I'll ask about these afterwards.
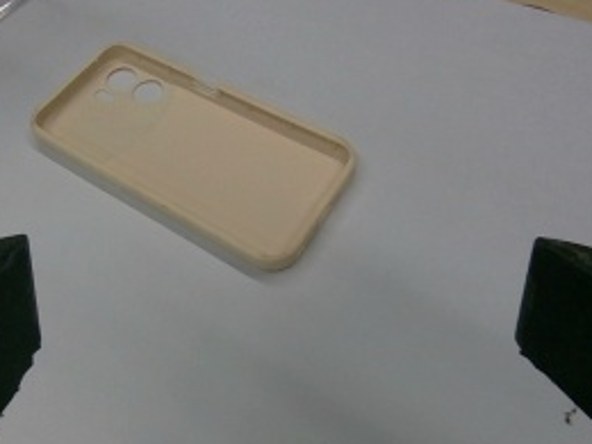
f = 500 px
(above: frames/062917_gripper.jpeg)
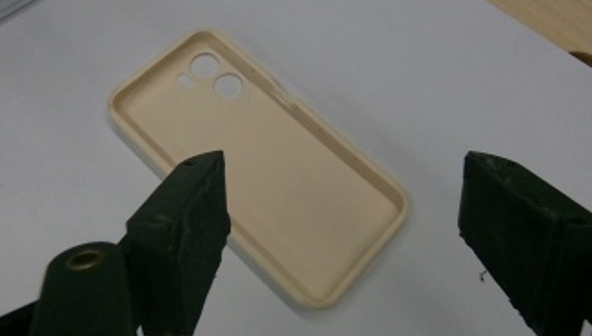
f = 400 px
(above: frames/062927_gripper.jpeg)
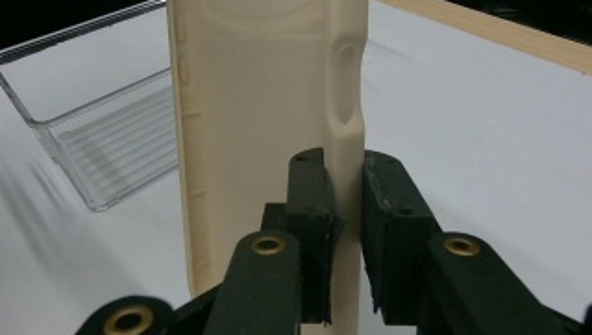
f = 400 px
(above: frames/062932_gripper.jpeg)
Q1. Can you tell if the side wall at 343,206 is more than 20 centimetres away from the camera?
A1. no

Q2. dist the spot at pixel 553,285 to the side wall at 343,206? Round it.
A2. ~18 centimetres

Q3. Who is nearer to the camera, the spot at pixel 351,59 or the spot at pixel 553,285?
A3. the spot at pixel 351,59

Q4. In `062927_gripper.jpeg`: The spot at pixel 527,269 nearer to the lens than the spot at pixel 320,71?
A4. yes

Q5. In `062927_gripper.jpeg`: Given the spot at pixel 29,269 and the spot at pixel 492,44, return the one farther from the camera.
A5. the spot at pixel 492,44

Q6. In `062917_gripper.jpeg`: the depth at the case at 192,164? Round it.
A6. ~25 centimetres

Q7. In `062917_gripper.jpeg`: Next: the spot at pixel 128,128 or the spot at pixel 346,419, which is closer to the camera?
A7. the spot at pixel 346,419

